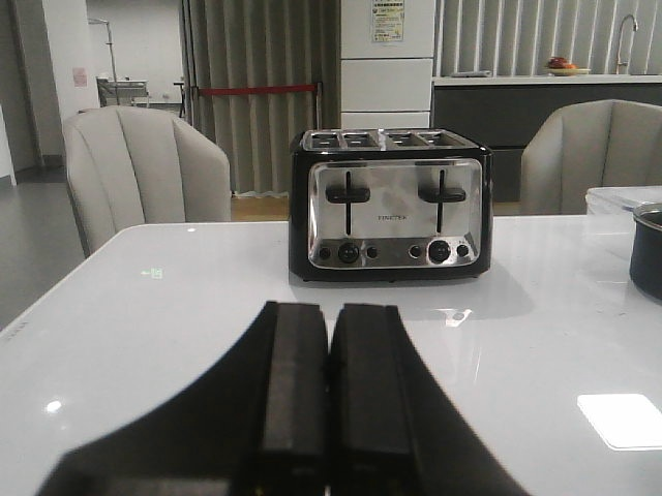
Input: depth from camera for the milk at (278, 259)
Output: I'd need a view that shows the milk, and this one doesn't.
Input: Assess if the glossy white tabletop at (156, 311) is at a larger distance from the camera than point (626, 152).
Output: Nope
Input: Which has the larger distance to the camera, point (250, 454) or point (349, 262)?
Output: Point (349, 262)
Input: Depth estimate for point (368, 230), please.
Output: 63.7 centimeters
